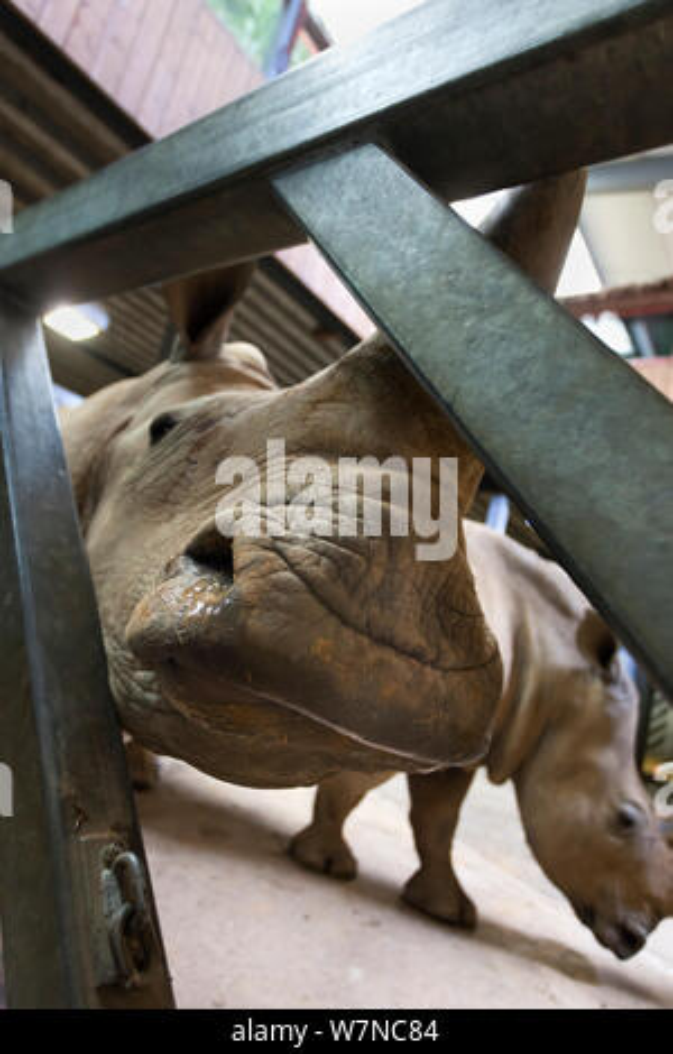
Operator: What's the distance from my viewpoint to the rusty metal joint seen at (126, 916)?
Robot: about 29.8in
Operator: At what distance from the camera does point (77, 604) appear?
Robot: about 37.4in
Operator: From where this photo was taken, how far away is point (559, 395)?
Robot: about 24.1in
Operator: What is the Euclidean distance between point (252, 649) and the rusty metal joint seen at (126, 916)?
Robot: about 9.8in
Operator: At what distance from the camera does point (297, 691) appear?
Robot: about 27.3in
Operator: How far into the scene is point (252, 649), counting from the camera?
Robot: about 26.8in
